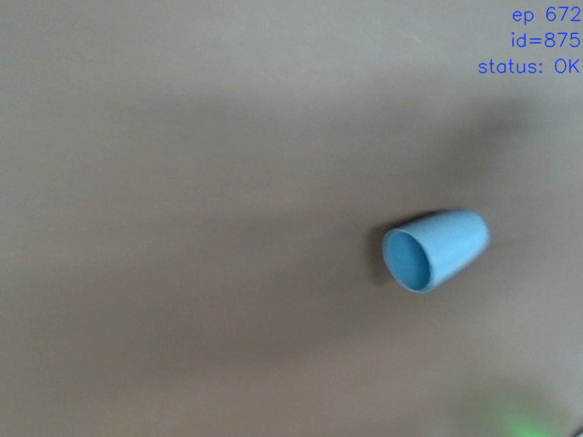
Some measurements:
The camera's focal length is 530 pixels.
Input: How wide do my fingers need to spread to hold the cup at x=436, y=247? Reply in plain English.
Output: It's about 0.077 meters across.
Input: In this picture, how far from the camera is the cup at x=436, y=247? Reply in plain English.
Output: Approximately 0.585 meters.
